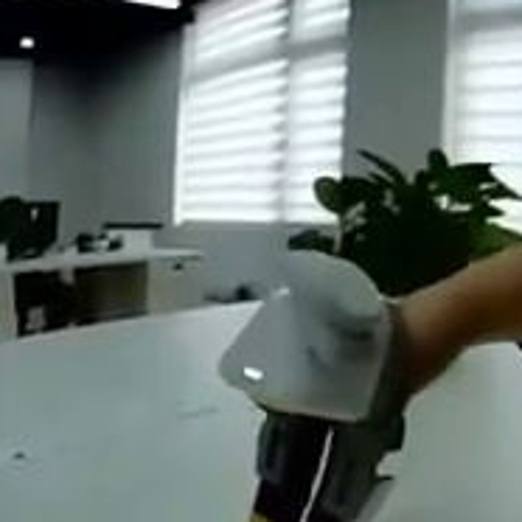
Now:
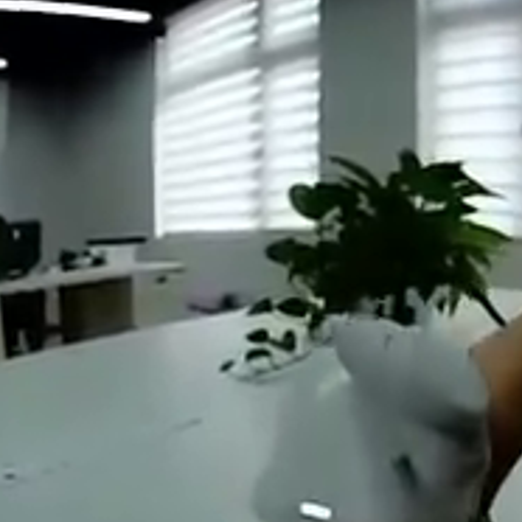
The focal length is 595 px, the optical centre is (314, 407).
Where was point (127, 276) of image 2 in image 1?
[143, 261]
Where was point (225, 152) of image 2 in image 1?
[249, 143]
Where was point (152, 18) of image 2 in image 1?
[182, 4]
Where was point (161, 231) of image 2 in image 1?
[180, 218]
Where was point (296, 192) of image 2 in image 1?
[320, 185]
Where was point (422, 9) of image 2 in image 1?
[453, 10]
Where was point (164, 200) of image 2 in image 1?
[184, 187]
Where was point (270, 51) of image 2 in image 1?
[299, 44]
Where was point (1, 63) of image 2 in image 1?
[27, 42]
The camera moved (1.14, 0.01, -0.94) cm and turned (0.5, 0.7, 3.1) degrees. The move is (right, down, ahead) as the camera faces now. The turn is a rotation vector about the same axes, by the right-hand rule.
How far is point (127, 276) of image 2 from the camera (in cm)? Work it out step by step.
Match in image 1: (143, 261)
Lens distortion: too large to triangulate
Estimated depth ≈ 312.3 cm
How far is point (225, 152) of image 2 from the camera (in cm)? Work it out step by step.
Match in image 1: (249, 143)
Lens distortion: too large to triangulate
Estimated depth ≈ 371.6 cm
